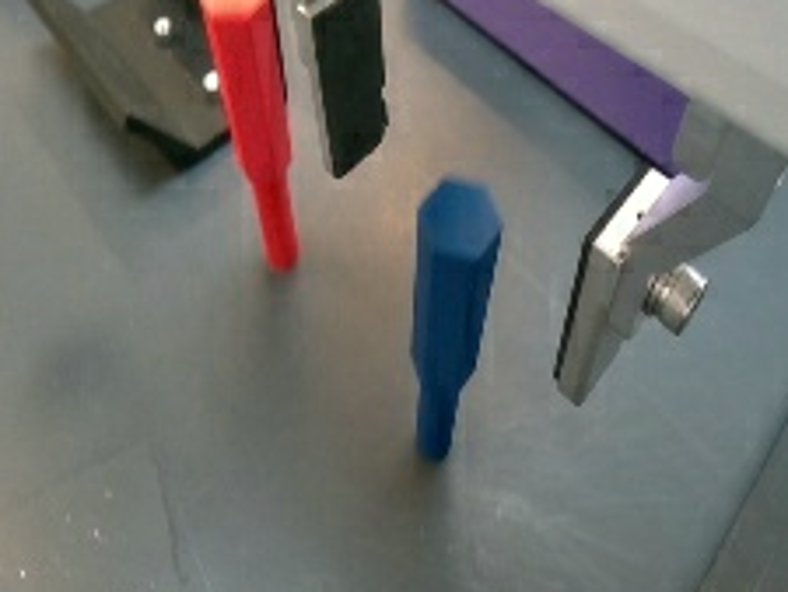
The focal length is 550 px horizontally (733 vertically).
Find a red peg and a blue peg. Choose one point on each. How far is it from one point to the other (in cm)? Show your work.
Red peg: at (250, 117), depth ≈ 19.8 cm
Blue peg: at (446, 320), depth ≈ 15.8 cm
Gap in the image plane ≈ 9.1 cm
Depth gap = 19.8 - 15.8 = 4.0 cm
Straight-line distance = √(gap in the image plane² + depth gap²) = √(9.1² + 4.0²) = 9.9 cm
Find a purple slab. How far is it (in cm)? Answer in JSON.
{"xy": [569, 61], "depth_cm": 30.9}
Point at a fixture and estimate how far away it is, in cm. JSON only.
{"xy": [138, 68], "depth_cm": 30.6}
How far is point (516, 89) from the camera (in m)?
0.325
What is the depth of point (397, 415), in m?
0.233
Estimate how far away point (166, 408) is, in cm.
22.9
